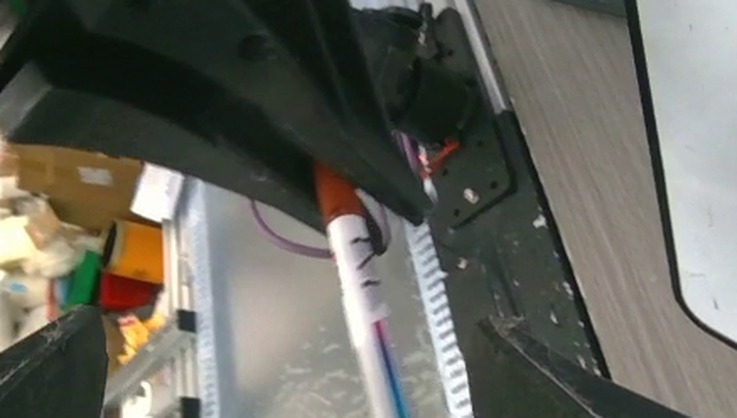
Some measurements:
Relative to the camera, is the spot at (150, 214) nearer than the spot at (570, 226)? No.
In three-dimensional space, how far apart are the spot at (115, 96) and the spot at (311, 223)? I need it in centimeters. 7.0
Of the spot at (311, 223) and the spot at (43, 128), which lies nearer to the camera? spot at (43, 128)
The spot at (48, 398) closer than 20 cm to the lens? Yes.
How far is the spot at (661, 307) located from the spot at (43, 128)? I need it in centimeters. 38.0
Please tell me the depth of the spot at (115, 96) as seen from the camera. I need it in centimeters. 17.3
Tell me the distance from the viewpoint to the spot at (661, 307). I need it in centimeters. 44.5
